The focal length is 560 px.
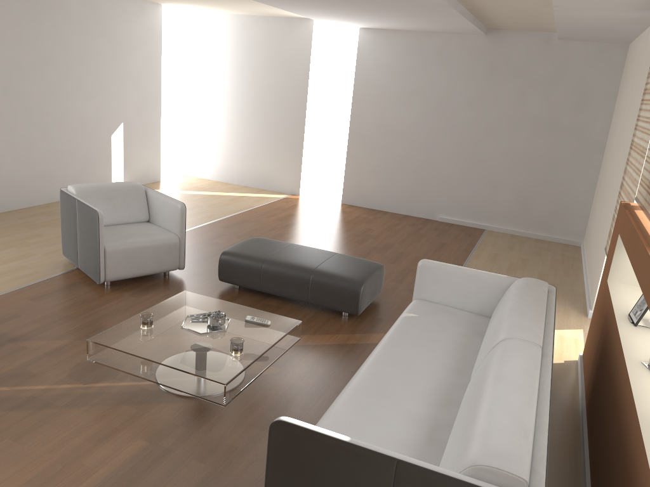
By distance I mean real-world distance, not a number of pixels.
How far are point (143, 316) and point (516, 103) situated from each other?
18.9ft

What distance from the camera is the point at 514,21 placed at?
623 centimetres

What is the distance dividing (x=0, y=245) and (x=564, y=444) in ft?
16.6

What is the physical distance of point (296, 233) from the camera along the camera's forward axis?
21.9ft

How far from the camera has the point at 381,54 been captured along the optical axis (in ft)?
25.6

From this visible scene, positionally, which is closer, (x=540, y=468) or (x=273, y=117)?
(x=540, y=468)

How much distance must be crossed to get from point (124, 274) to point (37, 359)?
49.6 inches

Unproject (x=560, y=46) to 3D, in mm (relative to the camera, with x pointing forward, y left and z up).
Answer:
(6942, -2900, 2430)

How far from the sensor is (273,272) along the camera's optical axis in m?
4.55

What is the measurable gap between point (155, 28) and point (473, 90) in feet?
15.1

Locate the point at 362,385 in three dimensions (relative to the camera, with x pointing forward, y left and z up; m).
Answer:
(2.75, -0.18, -0.69)

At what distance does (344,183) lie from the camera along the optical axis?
27.7ft

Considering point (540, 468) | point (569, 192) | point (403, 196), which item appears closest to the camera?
point (540, 468)

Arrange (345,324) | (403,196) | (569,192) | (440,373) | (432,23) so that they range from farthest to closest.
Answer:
1. (403,196)
2. (569,192)
3. (432,23)
4. (345,324)
5. (440,373)

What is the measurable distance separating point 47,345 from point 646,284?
11.2 feet

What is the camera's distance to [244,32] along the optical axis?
335 inches

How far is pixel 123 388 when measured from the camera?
3.22m

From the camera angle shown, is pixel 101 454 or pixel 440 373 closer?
pixel 101 454

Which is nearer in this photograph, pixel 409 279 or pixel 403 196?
pixel 409 279

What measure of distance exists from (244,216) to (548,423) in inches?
219

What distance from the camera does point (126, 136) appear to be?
7.99 meters

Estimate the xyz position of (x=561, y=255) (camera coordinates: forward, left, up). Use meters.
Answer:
(6.86, -2.88, -0.14)

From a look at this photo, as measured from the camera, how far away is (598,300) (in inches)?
150
